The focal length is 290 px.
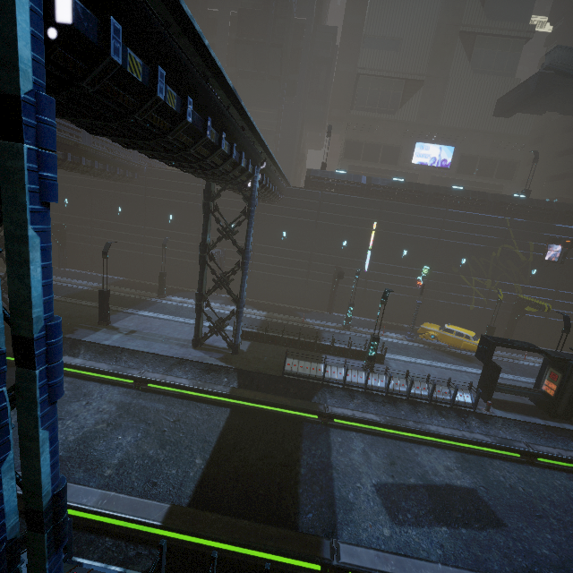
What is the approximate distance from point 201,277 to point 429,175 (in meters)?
37.4

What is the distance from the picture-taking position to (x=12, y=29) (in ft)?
10.3

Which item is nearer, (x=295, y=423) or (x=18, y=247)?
(x=18, y=247)

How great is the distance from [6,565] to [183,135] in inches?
350

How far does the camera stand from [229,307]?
2714 centimetres

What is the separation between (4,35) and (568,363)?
2357 centimetres

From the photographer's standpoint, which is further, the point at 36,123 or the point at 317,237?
the point at 317,237

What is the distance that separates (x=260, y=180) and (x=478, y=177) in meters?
37.5

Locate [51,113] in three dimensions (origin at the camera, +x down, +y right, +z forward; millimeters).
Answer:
(-2199, -2983, 3637)

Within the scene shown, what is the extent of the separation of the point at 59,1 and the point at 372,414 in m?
16.8

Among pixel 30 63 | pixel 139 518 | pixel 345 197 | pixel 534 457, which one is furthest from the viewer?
pixel 345 197

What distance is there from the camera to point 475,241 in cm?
2755

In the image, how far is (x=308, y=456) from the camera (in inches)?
490

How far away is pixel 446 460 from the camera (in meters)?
13.4

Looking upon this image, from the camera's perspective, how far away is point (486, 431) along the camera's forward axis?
15.4 metres

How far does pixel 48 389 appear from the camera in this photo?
14.2 feet

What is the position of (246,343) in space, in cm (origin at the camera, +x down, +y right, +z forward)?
(397, -279, 2003)

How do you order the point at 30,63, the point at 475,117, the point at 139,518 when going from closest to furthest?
the point at 30,63, the point at 139,518, the point at 475,117

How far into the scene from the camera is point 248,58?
37.2 metres

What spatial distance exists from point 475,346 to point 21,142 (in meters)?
26.7

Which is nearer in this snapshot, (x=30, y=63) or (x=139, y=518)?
(x=30, y=63)

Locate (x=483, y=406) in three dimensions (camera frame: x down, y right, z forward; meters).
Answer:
(6.86, 11.29, 16.45)

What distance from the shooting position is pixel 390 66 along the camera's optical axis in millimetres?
38312
